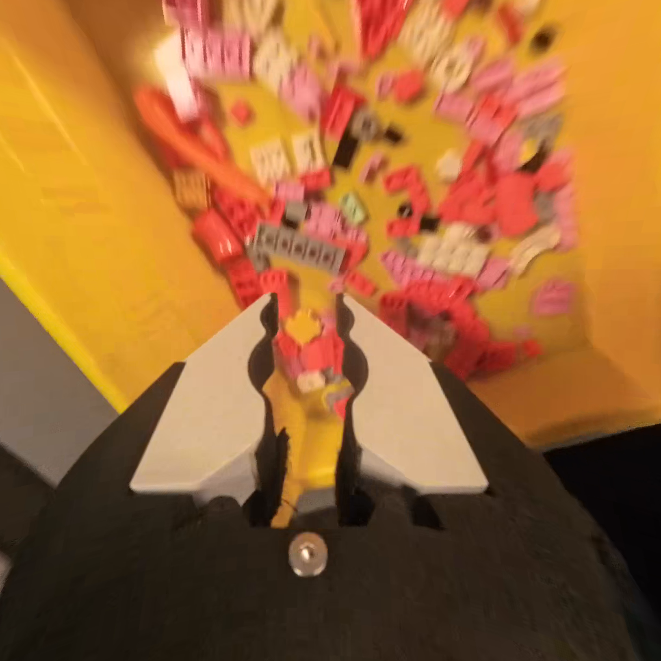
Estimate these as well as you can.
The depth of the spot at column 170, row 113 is 146 mm.
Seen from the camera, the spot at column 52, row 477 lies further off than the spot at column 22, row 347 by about 70 mm.
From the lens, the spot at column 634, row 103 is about 121 mm away.
